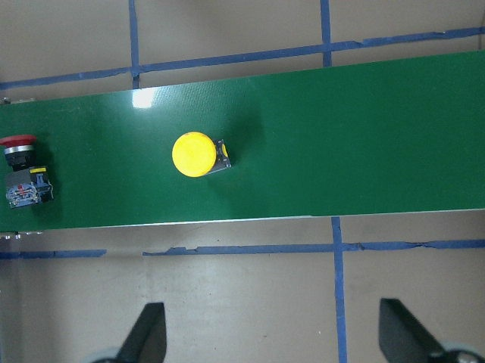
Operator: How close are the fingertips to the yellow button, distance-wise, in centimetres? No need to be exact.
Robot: 17 cm
